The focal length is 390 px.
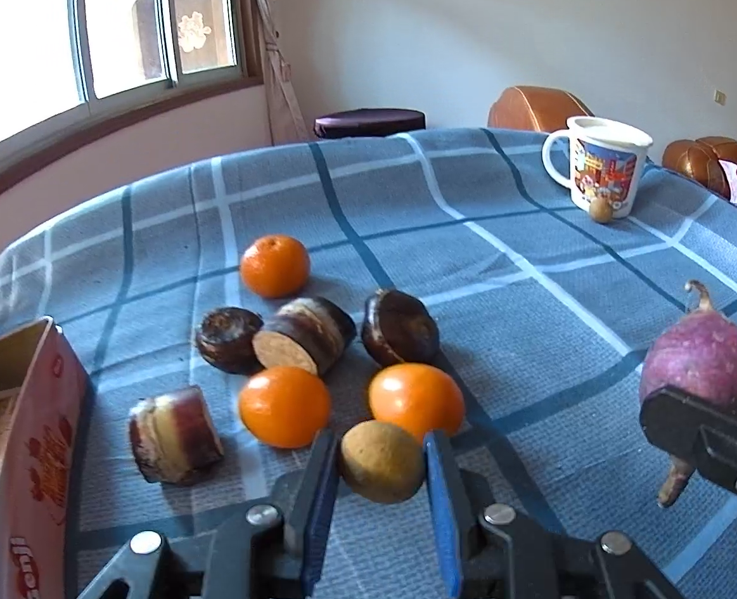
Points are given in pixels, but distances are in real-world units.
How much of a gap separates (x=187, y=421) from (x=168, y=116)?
5.521ft

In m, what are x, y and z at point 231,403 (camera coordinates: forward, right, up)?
(0.185, -0.071, -0.052)

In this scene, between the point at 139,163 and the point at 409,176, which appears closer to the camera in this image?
the point at 409,176

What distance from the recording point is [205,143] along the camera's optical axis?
164.7cm

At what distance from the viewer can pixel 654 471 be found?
0.429 ft

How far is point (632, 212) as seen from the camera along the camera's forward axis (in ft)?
1.223

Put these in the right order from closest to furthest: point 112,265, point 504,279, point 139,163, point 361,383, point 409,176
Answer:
point 361,383, point 504,279, point 112,265, point 409,176, point 139,163

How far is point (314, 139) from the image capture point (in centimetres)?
236.5

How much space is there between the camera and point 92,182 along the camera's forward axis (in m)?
1.050

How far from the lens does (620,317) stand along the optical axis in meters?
0.220

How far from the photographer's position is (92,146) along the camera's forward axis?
3.336 ft

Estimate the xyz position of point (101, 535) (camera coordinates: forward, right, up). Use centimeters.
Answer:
(12.0, -12.4, -10.2)

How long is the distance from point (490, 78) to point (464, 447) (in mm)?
2501

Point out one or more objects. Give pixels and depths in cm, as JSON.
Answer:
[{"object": "printed mug", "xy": [602, 167], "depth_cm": 33.3}, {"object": "small round brown fruit", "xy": [381, 460], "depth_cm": 10.0}, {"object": "checked cloth", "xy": [519, 291], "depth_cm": 25.1}]

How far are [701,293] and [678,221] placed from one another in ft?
1.100

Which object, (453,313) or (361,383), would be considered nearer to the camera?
(361,383)

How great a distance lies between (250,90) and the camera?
1.934 metres
